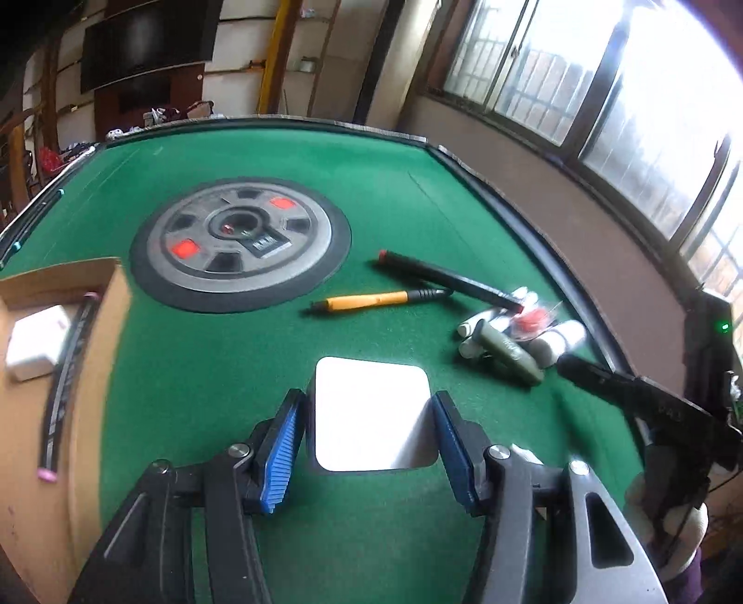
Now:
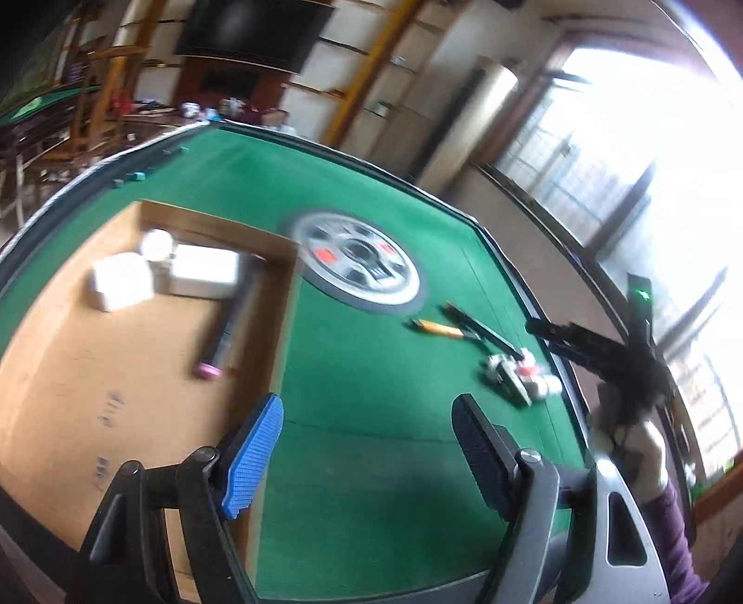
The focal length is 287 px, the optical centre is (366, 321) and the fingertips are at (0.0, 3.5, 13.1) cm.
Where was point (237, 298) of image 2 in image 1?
[59, 365]
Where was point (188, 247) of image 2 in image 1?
[23, 321]
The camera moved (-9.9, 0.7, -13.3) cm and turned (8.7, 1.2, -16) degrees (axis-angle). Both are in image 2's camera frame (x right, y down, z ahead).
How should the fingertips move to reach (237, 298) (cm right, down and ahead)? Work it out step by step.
Same point in image 1: (59, 365)
Lens distortion: too large to triangulate
Estimated depth ≈ 23.4 cm
Right of the camera ≈ -11.5 cm
Down from the camera ≈ -2.1 cm
Offset = (right, down, depth) - fingertips = (-11.5, -2.1, 23.4) - (0.0, 3.5, 13.1) = (-11.5, -5.6, 10.3) cm
Would closing now pinch that exact spot? no
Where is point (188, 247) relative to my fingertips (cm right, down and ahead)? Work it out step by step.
Same point in image 1: (23, 321)
Lens distortion: too large to triangulate
Estimated depth ≈ 22.4 cm
Right of the camera ≈ -16.7 cm
Down from the camera ≈ -6.9 cm
Offset = (right, down, depth) - fingertips = (-16.7, -6.9, 22.4) - (0.0, 3.5, 13.1) = (-16.7, -10.4, 9.3) cm
Would closing now pinch that exact spot? no
